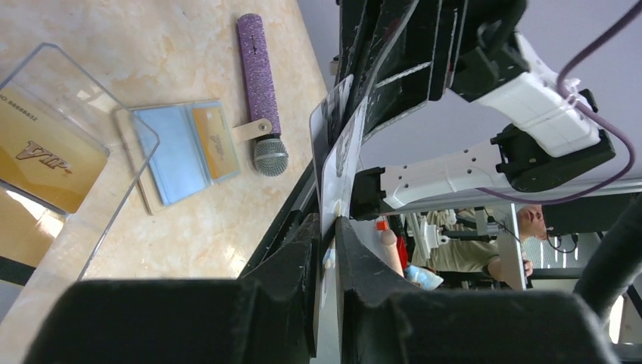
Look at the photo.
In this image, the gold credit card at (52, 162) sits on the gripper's left.
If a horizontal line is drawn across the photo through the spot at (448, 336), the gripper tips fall above it.
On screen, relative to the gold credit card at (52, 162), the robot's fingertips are lower.
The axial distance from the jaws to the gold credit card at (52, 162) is 9 cm.
